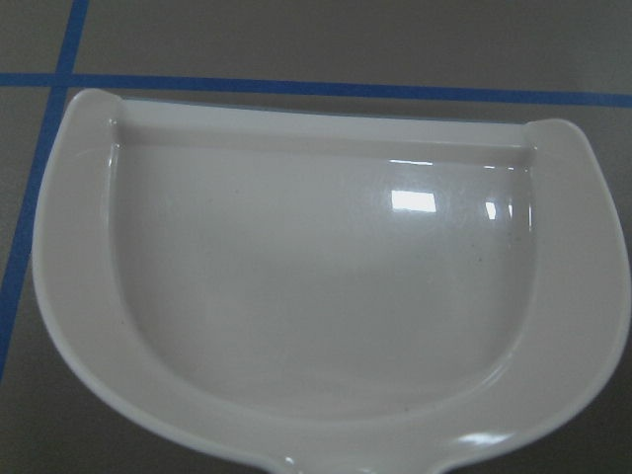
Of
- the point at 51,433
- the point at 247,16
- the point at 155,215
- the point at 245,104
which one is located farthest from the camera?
the point at 247,16

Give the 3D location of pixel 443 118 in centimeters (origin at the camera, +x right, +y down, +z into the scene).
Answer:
(7.8, -7.4, 28.1)

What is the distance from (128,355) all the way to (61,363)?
39mm

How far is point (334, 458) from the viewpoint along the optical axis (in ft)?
0.572

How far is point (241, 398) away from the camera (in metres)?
0.211

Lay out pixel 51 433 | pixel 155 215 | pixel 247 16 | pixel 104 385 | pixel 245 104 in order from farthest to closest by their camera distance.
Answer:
pixel 247 16, pixel 245 104, pixel 155 215, pixel 51 433, pixel 104 385

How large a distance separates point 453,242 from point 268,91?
0.143 meters

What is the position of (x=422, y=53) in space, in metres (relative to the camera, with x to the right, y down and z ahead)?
(0.069, -0.122, 0.300)

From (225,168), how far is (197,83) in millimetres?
67

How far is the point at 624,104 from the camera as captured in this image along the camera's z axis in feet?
0.970

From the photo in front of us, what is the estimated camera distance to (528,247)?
0.816 feet

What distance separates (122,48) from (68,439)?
22.5cm

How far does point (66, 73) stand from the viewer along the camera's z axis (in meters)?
0.277

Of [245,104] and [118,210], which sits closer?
[118,210]

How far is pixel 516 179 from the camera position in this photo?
0.262 metres

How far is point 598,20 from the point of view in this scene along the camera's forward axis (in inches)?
12.72

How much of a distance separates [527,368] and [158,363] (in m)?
0.172

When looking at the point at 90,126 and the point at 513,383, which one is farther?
the point at 90,126

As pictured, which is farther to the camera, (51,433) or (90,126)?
(90,126)

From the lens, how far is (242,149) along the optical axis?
0.255 meters

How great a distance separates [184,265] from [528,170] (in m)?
0.199

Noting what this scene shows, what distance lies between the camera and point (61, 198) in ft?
0.722

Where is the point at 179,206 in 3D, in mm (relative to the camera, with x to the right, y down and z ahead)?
(-73, -17, 243)
